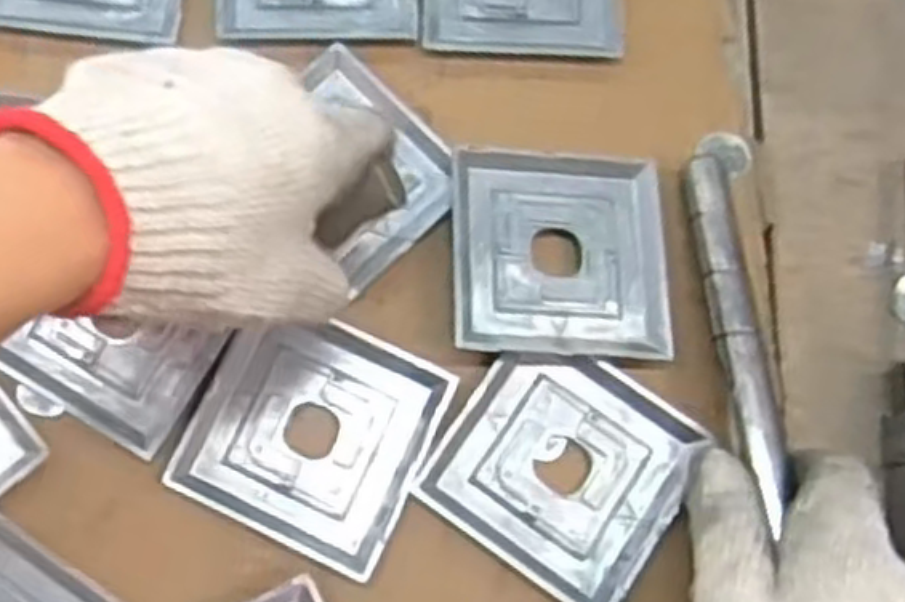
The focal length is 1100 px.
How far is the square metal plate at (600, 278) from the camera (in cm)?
46.1
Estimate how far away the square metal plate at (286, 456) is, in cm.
44.6
